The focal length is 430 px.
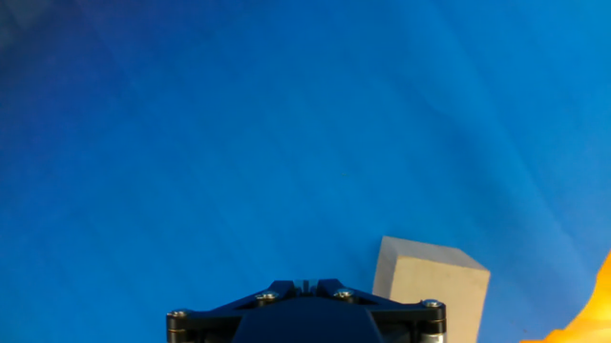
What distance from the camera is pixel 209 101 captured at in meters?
0.322

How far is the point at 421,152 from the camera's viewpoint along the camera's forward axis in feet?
1.059

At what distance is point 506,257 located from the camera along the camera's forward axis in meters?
0.327

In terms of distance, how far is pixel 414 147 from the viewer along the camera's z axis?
323mm

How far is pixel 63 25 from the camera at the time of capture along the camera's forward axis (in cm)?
31.9

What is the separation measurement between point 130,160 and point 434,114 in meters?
0.230

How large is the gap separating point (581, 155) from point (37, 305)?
1.405ft

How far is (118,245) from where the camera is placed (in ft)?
1.080

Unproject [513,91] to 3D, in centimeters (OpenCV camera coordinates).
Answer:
(15.0, -6.3, 31.9)

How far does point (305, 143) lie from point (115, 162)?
143 millimetres

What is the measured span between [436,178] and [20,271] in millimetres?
325

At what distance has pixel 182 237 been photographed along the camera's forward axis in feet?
1.078

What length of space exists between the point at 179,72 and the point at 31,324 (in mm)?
227

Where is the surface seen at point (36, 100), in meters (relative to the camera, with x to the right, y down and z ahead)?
(-0.203, -0.058, 0.323)

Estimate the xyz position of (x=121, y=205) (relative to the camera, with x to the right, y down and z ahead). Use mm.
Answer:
(-142, 21, 327)

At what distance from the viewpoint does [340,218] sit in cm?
32.7

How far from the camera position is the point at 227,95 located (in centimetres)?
32.1

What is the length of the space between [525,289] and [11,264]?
0.393 m
